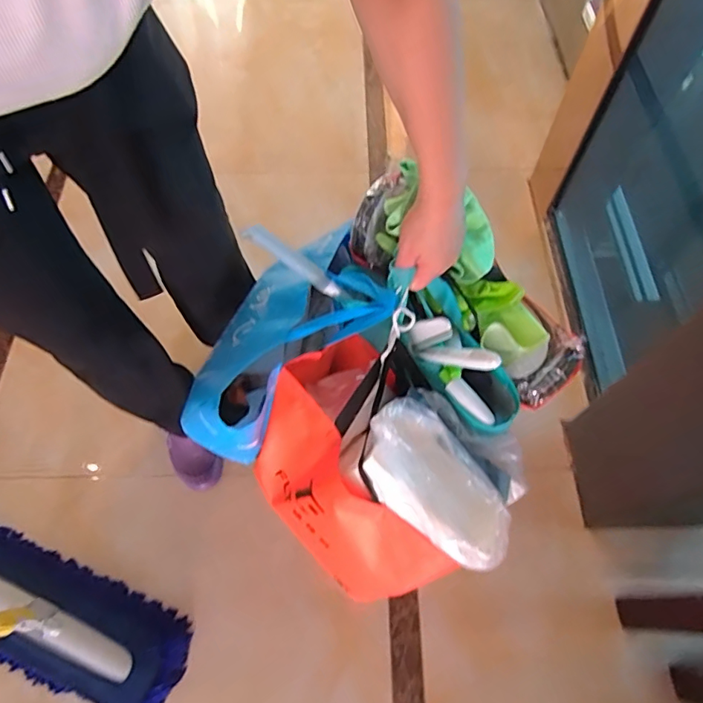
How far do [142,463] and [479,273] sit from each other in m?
0.720

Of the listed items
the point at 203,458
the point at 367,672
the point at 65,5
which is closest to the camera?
the point at 65,5

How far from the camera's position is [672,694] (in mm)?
800

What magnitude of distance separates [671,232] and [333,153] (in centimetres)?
89.7

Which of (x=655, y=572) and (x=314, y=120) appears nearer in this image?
(x=655, y=572)

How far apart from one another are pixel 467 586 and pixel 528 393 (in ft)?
1.322

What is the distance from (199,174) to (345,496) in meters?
0.460

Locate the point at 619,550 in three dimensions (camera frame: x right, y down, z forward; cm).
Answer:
(47.6, 35.3, 89.0)

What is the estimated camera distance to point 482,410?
624 millimetres

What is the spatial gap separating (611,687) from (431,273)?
29.62 inches

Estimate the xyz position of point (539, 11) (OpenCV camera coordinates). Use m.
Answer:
(0.587, -1.063, 1.565)

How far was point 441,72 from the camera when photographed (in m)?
0.392

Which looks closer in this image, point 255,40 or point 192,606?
point 192,606

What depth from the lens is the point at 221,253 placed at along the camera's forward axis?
0.797 metres

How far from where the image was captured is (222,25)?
60.81 inches

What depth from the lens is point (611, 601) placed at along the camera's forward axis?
0.851 metres

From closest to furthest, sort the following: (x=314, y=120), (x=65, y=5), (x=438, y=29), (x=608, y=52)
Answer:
1. (x=65, y=5)
2. (x=438, y=29)
3. (x=608, y=52)
4. (x=314, y=120)

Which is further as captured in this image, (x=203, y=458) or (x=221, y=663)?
(x=203, y=458)

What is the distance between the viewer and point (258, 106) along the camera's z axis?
1542mm

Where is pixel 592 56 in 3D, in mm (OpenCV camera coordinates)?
(569, -696, 1182)

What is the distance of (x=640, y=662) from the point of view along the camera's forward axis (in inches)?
32.23

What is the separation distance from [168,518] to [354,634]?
38.8 cm

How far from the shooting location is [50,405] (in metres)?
0.984
